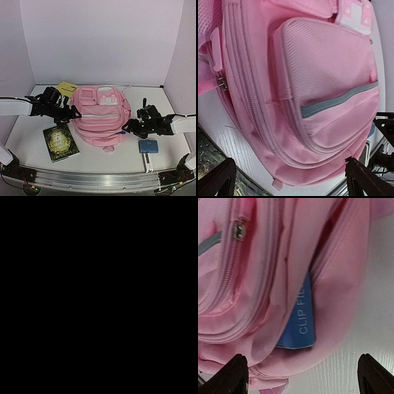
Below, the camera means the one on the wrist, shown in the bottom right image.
[INFO] the blue clip file @ column 298, row 319 from gripper fingertips: 1.7 inches.
